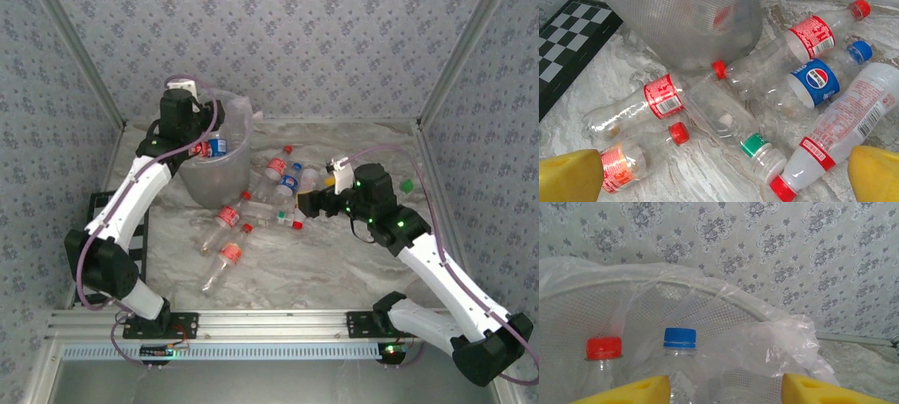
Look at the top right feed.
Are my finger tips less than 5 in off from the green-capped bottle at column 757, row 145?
No
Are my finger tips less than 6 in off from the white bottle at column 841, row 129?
No
